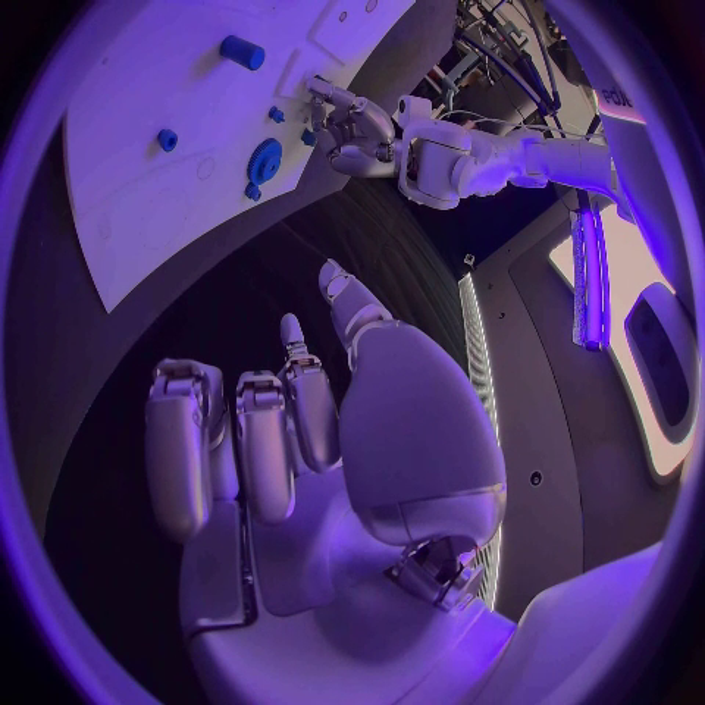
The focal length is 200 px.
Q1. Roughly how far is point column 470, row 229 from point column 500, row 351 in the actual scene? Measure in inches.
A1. They're about 62.3 in apart.

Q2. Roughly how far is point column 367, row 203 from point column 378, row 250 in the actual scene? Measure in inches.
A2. They're about 21.0 in apart.

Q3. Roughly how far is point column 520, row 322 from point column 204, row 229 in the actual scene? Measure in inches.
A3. They're about 91.1 in apart.

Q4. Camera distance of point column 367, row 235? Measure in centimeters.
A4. It's 126.8 cm away.

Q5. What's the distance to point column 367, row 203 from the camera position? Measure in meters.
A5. 1.528 m, roughly.

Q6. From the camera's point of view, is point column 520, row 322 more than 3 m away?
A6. no

